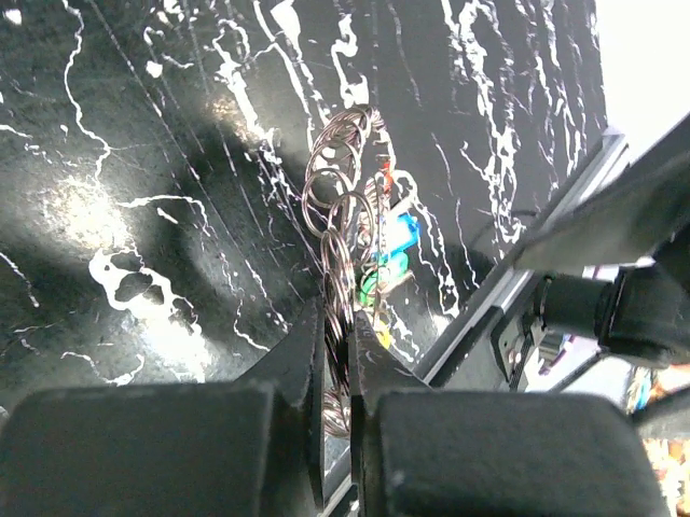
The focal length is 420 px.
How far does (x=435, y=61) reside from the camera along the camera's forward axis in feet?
1.004

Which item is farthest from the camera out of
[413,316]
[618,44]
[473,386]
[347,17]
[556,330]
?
[618,44]

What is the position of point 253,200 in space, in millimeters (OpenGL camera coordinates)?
(-49, 33, -223)

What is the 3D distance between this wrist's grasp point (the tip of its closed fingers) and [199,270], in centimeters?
9.3

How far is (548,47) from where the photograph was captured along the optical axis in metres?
0.416

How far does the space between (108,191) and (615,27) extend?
0.601 m

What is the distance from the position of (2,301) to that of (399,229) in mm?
221

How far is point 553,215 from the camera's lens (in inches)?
18.42

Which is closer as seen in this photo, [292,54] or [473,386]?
[292,54]

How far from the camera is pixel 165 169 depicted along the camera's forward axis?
0.192 meters

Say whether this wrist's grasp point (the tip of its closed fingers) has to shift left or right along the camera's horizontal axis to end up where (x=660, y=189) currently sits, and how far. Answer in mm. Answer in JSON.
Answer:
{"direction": "right", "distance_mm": 105}

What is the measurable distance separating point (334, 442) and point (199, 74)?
23.6cm

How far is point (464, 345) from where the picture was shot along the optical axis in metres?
0.383

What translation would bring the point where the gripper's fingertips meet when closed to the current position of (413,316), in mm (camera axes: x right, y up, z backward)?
(53, -22, -174)

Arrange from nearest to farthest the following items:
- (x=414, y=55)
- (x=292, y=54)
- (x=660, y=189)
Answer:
(x=660, y=189), (x=292, y=54), (x=414, y=55)

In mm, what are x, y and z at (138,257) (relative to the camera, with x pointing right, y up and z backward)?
(-94, 2, -189)

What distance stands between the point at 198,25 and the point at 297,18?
5.8 centimetres

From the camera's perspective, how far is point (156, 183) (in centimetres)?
19.0

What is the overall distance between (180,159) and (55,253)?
6.6 cm

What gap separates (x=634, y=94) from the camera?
551 millimetres

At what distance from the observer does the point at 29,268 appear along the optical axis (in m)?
0.163

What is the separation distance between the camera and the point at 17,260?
16.0 cm

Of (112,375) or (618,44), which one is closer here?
(112,375)

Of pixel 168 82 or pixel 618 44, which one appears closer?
pixel 168 82

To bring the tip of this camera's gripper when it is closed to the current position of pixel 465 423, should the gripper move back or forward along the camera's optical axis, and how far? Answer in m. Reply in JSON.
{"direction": "back", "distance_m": 0.116}

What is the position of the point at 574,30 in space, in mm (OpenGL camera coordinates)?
(246, 251, -449)

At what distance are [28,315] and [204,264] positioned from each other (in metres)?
0.074
